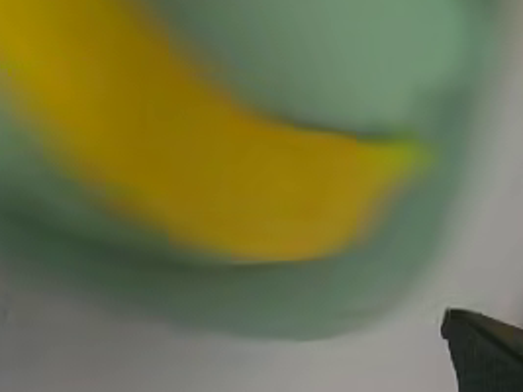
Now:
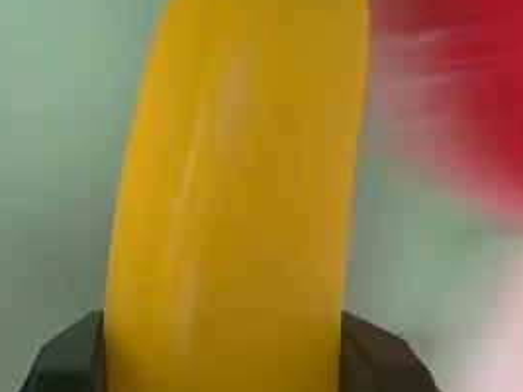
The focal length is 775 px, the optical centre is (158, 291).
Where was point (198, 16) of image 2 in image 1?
out of view
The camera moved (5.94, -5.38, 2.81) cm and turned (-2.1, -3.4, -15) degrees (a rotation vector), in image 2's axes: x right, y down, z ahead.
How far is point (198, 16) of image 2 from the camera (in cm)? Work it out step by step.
Match in image 1: out of view, so can't triangulate
Estimated depth ≈ 10.7 cm
